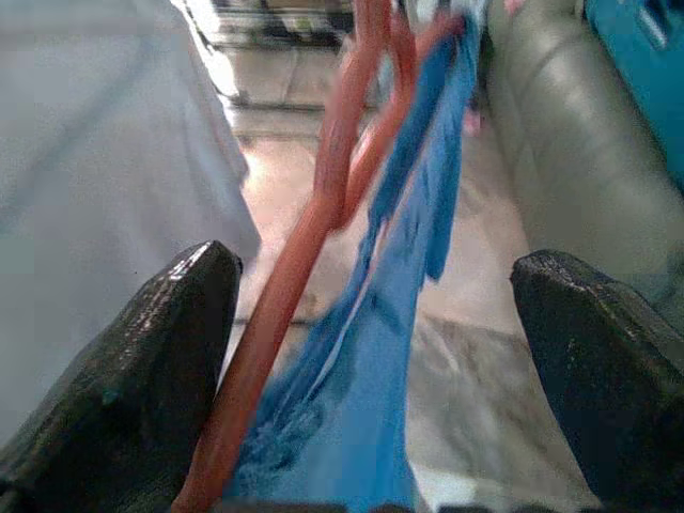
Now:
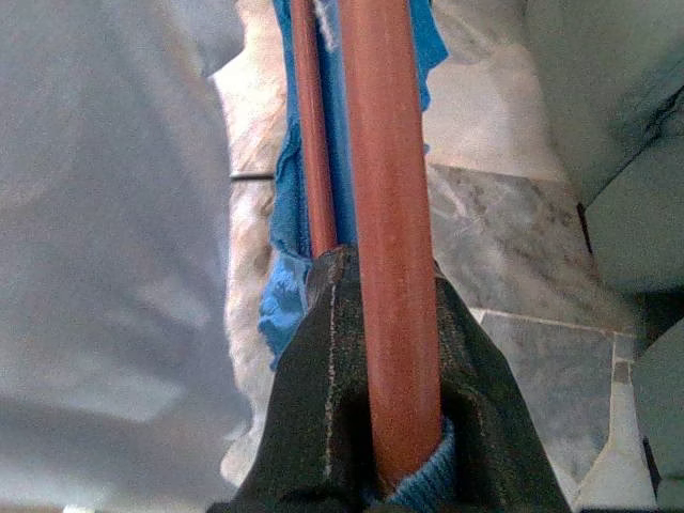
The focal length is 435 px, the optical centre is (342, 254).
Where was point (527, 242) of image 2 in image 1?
[519, 405]
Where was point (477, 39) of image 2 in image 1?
[471, 193]
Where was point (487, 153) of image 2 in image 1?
[481, 307]
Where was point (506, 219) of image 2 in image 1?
[498, 379]
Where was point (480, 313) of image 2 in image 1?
[472, 485]
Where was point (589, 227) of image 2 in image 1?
hidden
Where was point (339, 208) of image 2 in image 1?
moved
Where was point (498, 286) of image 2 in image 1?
[491, 455]
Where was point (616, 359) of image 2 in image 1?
out of view
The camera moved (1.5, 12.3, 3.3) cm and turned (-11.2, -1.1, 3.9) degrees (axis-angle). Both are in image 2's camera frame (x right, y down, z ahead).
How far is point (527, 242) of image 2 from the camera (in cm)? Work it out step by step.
In image 1: (519, 405)
Lens distortion: small
With the camera's turn undone = (519, 405) rotated by (11.2, 1.1, -3.9) degrees = (528, 304)
Shift in y = 304 − 242 = 62 px
Pixels from centre = 304 − 254 = 50 px
Depth = (focal length × move down − pixels from centre × move ahead) / shift = (435 × 12.3 − 50 × 3.3) / 62 = (5350.5 − 165) / 62 = 5185.5 / 62 = 83.6 cm
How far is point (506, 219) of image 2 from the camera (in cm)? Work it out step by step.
In image 1: (498, 379)
Lens distortion: small
With the camera's turn undone = (498, 379) rotated by (11.2, 1.1, -3.9) degrees = (507, 281)
Shift in y = 281 − 219 = 62 px
Pixels from centre = 281 − 254 = 27 px
Depth = (focal length × move down − pixels from centre × move ahead) / shift = (435 × 12.3 − 27 × 3.3) / 62 = (5350.5 − 89.1) / 62 = 5261.4 / 62 = 84.9 cm
